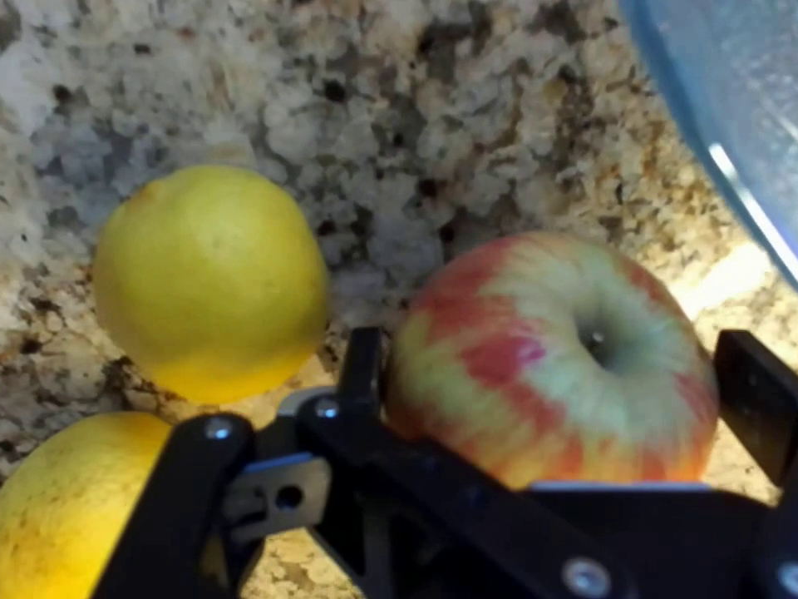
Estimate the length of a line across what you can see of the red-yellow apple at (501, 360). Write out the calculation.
Real size: about 7.4 cm
Edges: (389, 365), (705, 353)
Size in pixels = sqrt((705 - 389)^2 + (365 - 353)^2) = 316 px
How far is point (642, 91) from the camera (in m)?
0.17
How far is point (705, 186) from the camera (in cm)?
17.9
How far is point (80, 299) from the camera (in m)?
0.20
